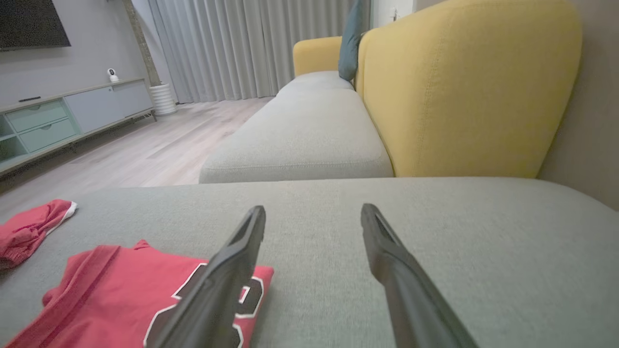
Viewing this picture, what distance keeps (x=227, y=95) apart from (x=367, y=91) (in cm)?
318.3

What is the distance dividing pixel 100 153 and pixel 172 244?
236.0cm

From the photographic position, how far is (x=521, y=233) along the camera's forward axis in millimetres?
293

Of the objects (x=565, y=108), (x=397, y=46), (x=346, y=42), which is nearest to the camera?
(x=565, y=108)

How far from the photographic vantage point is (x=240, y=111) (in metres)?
2.935

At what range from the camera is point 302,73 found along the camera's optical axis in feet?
8.696

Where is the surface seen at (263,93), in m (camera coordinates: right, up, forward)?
(-0.716, 1.549, 3.674)

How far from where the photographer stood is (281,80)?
355.7cm

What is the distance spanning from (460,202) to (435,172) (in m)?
0.204

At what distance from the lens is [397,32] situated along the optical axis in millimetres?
684

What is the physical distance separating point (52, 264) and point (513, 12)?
32.75 inches

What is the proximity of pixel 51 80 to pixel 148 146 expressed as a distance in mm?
1106

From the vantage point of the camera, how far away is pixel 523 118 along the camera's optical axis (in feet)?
1.514

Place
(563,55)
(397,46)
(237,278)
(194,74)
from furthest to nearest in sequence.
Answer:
(194,74) → (397,46) → (563,55) → (237,278)

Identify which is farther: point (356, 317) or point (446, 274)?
point (446, 274)

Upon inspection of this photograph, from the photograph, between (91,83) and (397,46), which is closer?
(397,46)

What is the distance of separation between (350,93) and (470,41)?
100.2 centimetres

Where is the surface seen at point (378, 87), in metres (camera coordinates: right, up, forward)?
(0.266, 0.411, 0.920)

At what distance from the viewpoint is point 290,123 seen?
83.7cm

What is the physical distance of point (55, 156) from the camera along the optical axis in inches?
80.64

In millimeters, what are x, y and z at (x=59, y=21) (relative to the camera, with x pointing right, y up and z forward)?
(-2272, 1568, 1981)

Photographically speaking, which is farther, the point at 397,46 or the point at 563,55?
the point at 397,46

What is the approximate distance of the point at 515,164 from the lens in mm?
515
